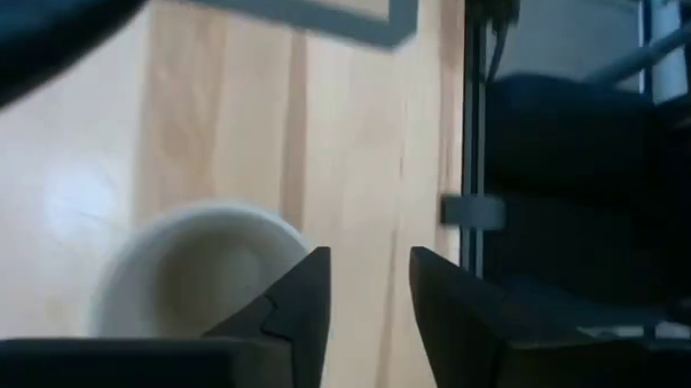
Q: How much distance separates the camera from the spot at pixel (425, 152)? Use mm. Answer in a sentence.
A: The estimated depth of the spot at pixel (425, 152) from the camera is 309 mm.
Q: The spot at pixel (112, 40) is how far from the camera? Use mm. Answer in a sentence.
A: The spot at pixel (112, 40) is at a depth of 234 mm.
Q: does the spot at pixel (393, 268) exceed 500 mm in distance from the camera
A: no
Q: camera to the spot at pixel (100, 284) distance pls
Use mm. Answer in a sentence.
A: The scene depth at the spot at pixel (100, 284) is 215 mm.
